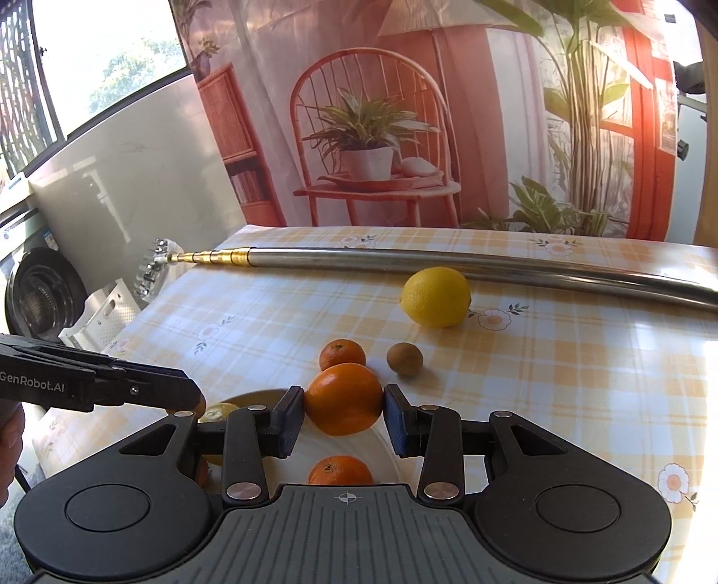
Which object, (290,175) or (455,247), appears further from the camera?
(290,175)

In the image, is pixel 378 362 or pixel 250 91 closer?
pixel 378 362

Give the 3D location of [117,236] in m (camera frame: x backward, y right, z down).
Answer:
(-1.166, -0.965, -0.331)

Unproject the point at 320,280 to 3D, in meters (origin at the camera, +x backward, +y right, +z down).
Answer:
(-0.414, -0.029, -0.042)

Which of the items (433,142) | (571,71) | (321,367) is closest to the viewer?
(321,367)

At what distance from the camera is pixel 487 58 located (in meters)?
0.451

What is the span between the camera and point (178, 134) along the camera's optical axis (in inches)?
40.85

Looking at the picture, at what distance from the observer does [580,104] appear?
409 mm

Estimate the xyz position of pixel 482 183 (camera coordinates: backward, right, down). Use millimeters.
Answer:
(-646, 300, -283)

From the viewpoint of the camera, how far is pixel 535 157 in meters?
0.538

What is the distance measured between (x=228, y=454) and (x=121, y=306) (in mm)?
1304

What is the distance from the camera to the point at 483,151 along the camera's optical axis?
1.951 feet

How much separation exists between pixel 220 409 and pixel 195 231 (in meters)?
1.252

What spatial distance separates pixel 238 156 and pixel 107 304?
2.355 feet

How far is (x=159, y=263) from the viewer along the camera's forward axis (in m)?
0.633

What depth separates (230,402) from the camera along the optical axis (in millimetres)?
248

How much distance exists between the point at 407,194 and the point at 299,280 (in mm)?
452

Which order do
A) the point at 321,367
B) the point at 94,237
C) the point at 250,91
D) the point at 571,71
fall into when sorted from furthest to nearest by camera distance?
the point at 94,237 → the point at 250,91 → the point at 571,71 → the point at 321,367

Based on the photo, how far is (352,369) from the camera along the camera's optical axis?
142mm

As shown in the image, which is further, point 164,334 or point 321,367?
point 164,334

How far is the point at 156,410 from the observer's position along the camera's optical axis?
0.299 m

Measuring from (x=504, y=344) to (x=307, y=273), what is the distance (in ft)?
0.873

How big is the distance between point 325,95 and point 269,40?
223 mm
